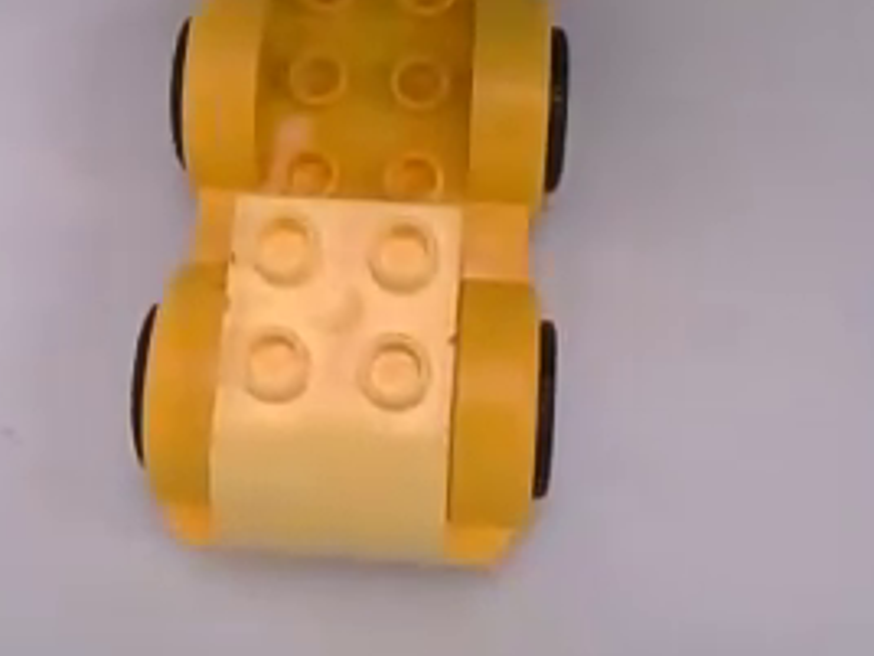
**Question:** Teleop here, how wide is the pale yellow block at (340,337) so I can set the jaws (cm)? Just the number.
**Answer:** 3.1

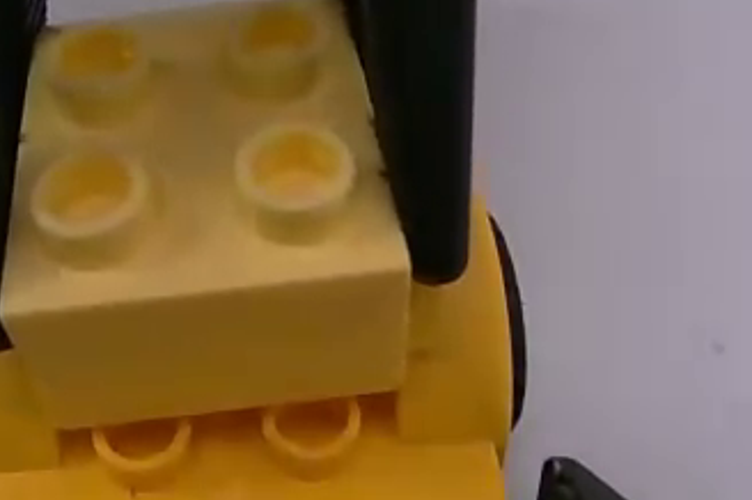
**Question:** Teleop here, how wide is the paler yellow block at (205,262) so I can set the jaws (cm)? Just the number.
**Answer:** 3.2

